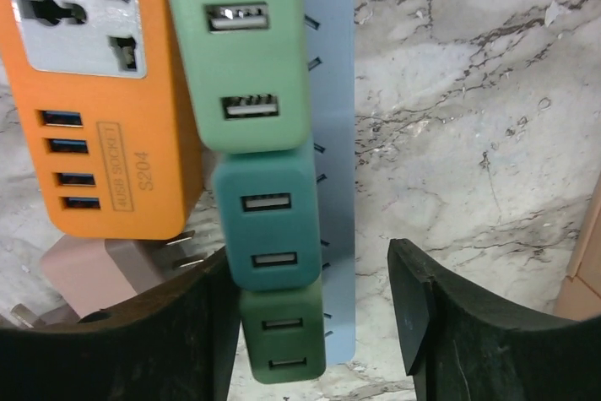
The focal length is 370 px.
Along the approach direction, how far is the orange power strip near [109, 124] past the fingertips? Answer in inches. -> 0.6 inches along the approach axis.
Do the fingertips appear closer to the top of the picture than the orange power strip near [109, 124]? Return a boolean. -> False.
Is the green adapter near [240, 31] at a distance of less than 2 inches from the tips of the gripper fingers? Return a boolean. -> False
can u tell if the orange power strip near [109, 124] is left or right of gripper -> The orange power strip near [109, 124]? left.
